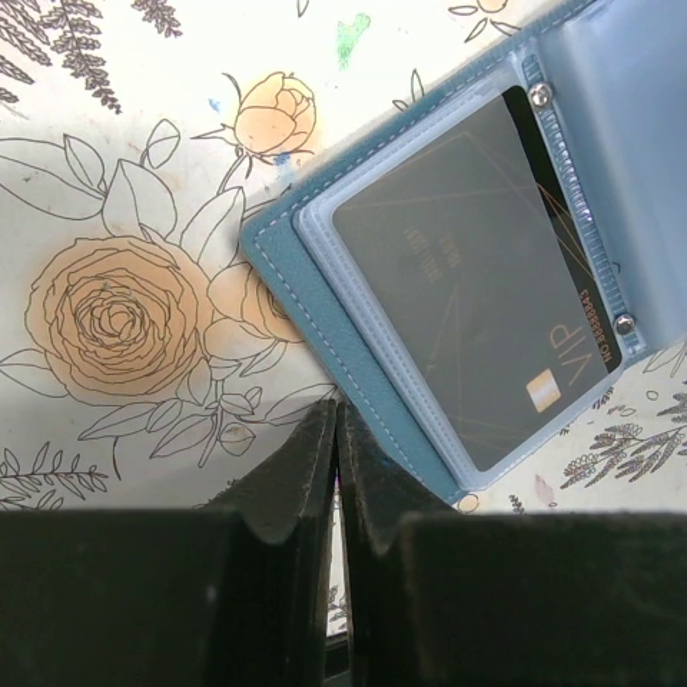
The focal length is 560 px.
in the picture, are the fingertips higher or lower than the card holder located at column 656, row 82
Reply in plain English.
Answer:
In the picture, the fingertips appear lower than the card holder located at column 656, row 82.
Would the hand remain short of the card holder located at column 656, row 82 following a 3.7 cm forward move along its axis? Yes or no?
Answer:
yes
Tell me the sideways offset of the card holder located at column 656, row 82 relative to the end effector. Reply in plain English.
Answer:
Laterally, the card holder located at column 656, row 82 lies away from the gripper tips by 3.1 in to the right.
